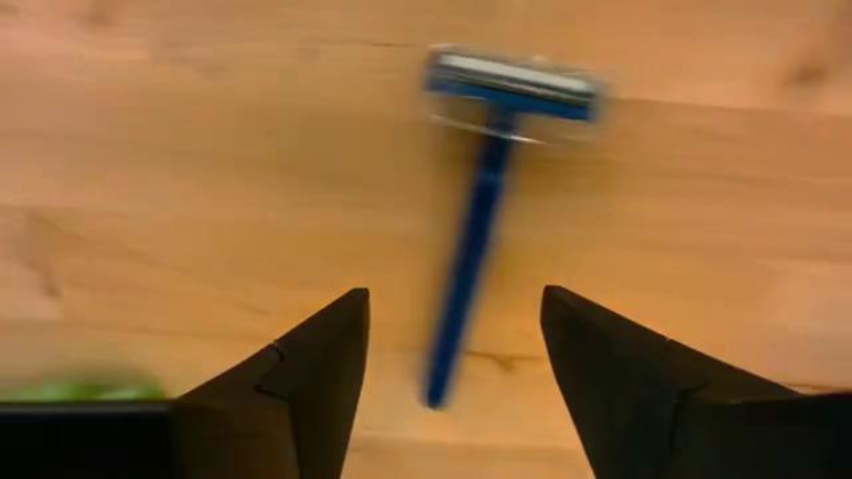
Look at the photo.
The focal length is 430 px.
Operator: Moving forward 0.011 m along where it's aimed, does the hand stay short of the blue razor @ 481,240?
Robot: yes
